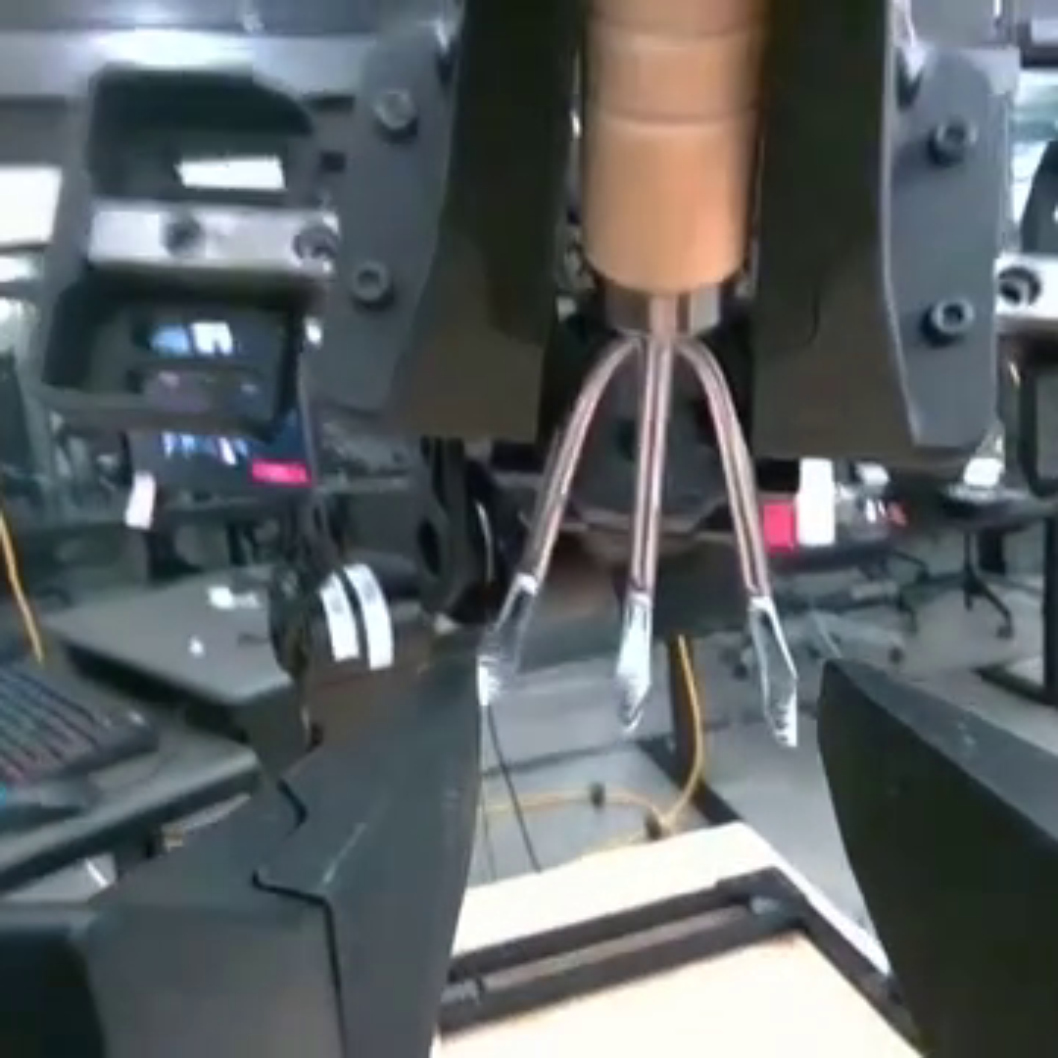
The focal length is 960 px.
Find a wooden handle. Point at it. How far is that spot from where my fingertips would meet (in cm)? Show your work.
Where the fingertips would meet: pixel (668, 690), depth: about 10.9 cm
Wooden handle: pixel (671, 69), depth: about 7.5 cm
Ahead = object depth - fingertip depth = 7.5 - 10.9 = -3.4 cm
Right of the fingertips: about -0.3 cm
Down from the fingertips: about -5.5 cm
Distance = sqrt(ahead^2 + right^2 + down^2) = sqrt((-3.4)^2 + (-0.3)^2 + (-5.5)^2) = 6.5 cm
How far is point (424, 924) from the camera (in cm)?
8.1
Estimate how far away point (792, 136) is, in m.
0.079
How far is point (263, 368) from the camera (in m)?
0.145
